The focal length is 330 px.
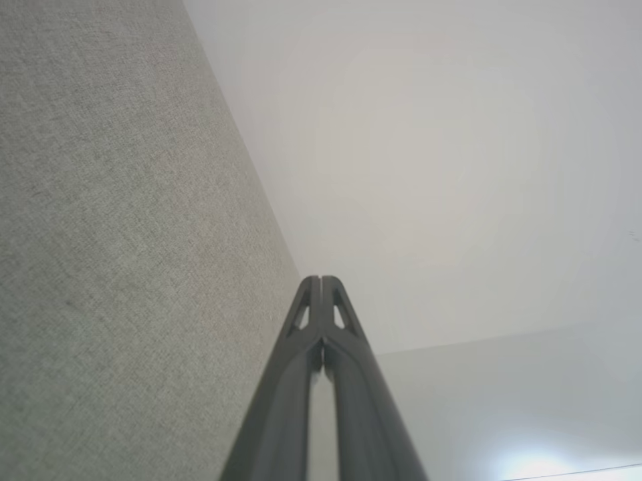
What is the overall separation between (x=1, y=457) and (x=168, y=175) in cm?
17.1

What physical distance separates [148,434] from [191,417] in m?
0.032

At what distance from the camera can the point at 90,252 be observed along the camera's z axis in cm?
16.3

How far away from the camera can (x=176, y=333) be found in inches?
8.11

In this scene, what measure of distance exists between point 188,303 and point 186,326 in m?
0.015

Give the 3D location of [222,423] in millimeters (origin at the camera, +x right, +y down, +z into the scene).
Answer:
(-68, 127, 230)

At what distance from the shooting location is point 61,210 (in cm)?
15.3

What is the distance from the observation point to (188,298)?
222 millimetres

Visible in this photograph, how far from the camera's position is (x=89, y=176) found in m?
0.170

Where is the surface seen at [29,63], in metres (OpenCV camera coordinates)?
(-0.141, -0.085, 0.150)

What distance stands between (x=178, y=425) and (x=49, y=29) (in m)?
0.232

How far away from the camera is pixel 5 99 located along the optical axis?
13.7cm

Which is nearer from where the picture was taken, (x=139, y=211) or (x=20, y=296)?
(x=20, y=296)

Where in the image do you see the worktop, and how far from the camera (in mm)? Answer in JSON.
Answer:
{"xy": [66, 234], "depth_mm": 153}

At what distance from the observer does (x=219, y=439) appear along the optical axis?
0.738 feet

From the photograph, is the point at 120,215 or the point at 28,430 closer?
the point at 28,430

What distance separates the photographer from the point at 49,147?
0.153 m
